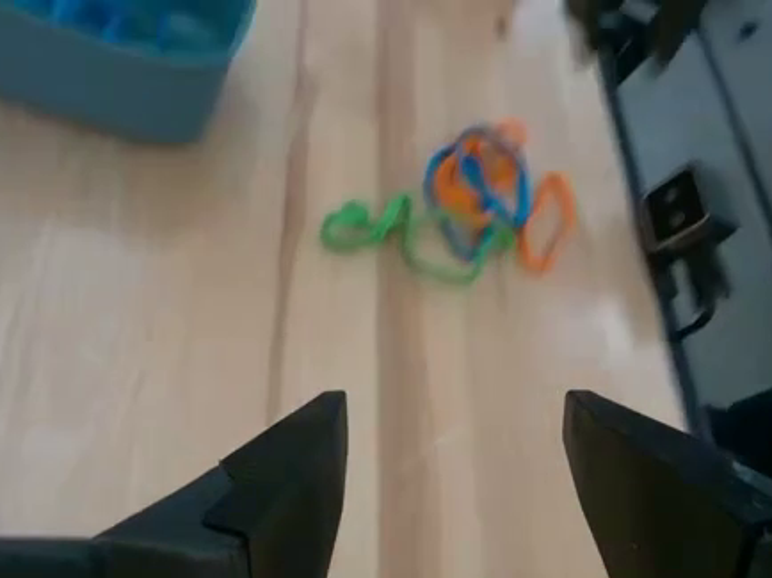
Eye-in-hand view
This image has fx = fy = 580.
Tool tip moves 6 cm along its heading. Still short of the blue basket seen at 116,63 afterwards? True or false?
True.
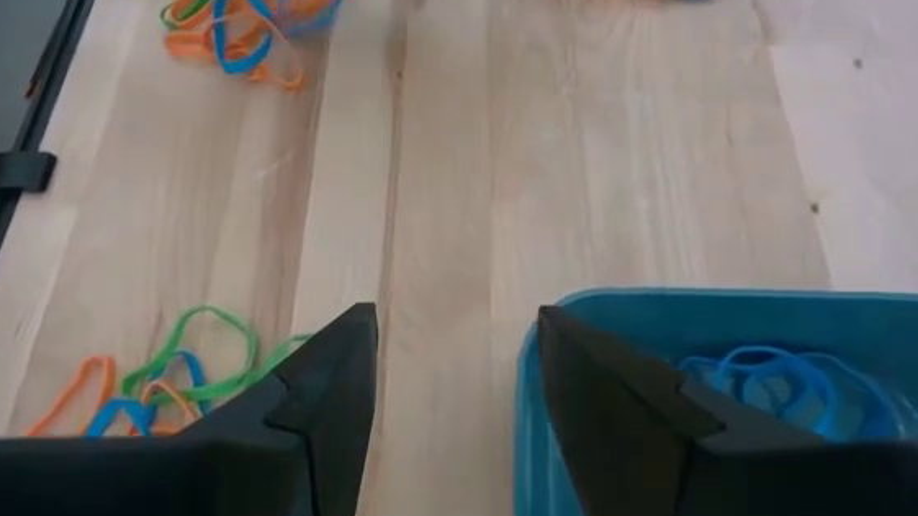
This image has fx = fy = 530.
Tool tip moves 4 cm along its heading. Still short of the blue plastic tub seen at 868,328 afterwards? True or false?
True.
